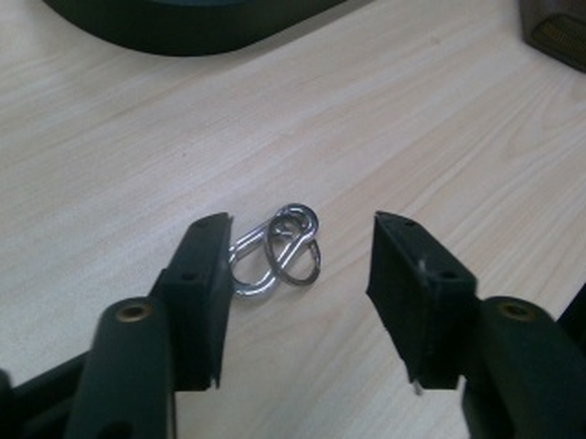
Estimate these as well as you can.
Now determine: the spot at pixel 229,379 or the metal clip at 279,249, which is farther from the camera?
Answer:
The metal clip at 279,249, it's more distant.
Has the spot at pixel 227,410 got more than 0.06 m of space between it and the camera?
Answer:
yes
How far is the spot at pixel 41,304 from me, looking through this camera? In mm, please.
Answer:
I'd estimate 131 mm.
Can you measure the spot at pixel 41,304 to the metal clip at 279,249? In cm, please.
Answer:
My estimate is 9.0 cm.
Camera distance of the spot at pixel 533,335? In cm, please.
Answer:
Maybe 6.6 cm.
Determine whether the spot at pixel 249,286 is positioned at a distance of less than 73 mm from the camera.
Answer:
no
